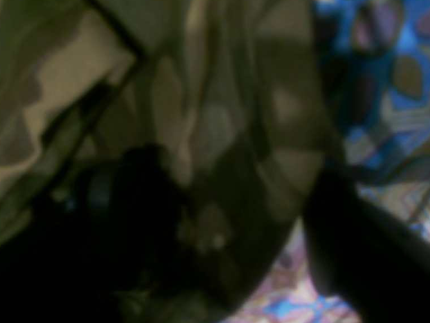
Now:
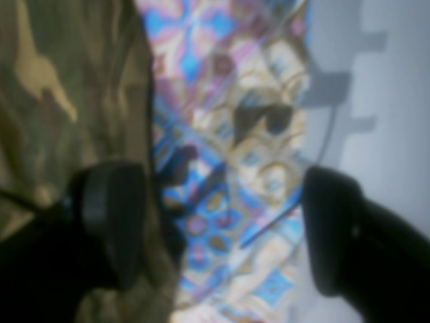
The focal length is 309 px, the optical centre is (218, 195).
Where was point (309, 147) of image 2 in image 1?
out of view
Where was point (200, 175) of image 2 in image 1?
out of view
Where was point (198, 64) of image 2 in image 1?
out of view
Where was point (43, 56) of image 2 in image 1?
out of view
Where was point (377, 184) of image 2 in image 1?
out of view
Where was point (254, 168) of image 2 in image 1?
out of view
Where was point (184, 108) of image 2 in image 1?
out of view
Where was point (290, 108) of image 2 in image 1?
out of view
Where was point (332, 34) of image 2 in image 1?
out of view
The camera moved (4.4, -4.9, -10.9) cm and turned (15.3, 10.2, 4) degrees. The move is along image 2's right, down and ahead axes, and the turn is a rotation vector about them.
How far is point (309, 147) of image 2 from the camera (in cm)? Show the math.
In image 1: out of view, so can't triangulate
Depth by eye ~ 23.0 cm
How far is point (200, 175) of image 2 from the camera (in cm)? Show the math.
In image 1: out of view, so can't triangulate
Depth by eye ~ 21.2 cm
